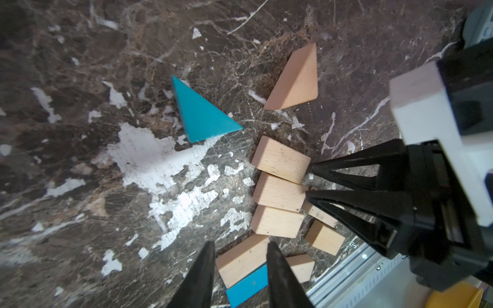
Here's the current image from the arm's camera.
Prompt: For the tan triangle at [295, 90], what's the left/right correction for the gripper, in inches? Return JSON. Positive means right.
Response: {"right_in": 1.7}

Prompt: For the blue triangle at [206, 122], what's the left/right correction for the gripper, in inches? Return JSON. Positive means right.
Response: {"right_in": -0.9}

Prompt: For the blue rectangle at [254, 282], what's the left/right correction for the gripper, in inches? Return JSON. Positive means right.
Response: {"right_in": 0.6}

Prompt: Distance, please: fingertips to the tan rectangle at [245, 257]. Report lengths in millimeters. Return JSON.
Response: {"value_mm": 99}

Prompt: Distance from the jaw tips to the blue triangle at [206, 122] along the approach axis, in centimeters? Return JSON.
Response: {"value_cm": 5.1}

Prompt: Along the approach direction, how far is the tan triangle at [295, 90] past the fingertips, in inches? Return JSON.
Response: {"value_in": 3.3}

